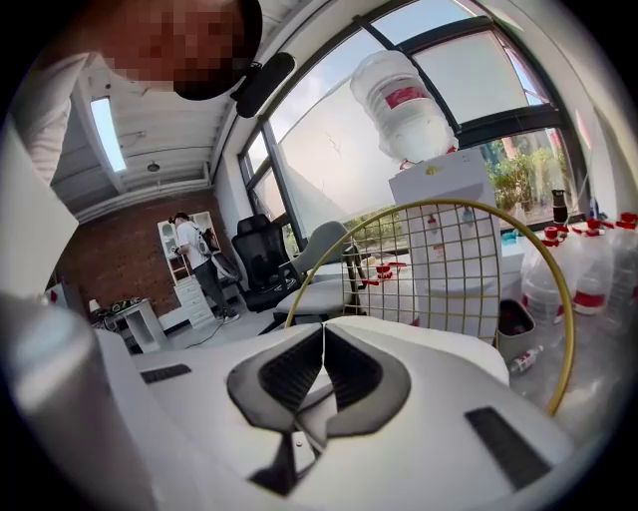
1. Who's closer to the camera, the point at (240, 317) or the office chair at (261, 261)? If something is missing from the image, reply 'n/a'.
the office chair at (261, 261)
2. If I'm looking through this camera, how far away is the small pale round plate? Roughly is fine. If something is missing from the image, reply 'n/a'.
n/a
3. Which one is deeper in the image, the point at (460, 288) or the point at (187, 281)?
the point at (187, 281)
